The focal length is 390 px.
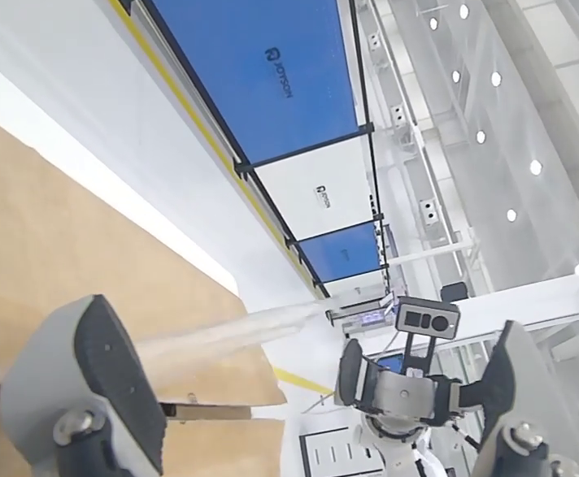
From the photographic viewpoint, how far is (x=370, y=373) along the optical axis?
342 mm

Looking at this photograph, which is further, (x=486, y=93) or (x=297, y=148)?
(x=486, y=93)

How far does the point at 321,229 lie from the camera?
14.094 feet

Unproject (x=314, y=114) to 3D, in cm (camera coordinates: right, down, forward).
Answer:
(18.3, -87.8, 296.2)

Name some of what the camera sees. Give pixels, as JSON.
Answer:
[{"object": "peeled tape strip", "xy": [233, 334]}]

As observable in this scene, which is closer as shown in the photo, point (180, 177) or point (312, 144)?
point (180, 177)

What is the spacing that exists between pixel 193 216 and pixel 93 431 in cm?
240.8

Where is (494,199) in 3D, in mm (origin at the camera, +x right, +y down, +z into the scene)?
(3541, -684, 6731)

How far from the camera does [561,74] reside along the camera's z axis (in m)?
5.458

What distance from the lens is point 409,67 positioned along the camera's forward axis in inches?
293.79

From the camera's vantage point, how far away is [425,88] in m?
7.370

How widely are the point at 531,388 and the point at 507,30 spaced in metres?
7.988

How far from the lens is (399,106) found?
22.805 feet

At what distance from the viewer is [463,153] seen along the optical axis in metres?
7.089

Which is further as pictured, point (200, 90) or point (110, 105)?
point (200, 90)

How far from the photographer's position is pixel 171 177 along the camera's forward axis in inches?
89.73

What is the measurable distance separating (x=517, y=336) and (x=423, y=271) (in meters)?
6.996

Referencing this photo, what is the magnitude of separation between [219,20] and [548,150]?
5.924m
